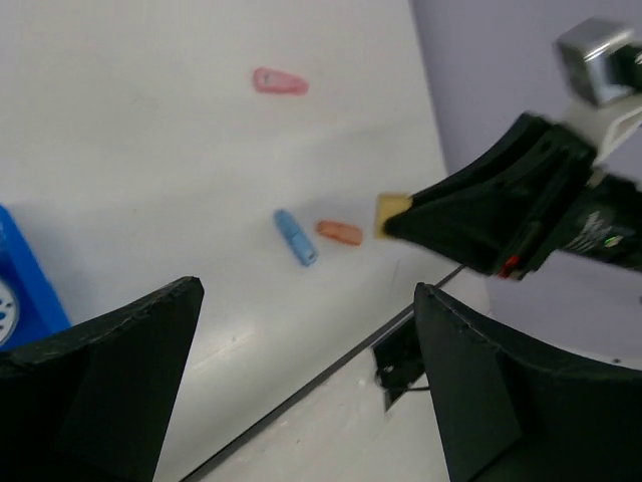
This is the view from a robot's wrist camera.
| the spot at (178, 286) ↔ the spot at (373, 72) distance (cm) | 61 |
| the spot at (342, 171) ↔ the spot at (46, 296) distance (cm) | 42 |
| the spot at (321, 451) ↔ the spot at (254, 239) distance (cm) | 31 |
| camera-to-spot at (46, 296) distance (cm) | 27 |
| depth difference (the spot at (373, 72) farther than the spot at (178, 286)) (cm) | 52 |
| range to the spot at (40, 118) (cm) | 34 |
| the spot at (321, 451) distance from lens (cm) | 54 |
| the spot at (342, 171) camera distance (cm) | 59 |
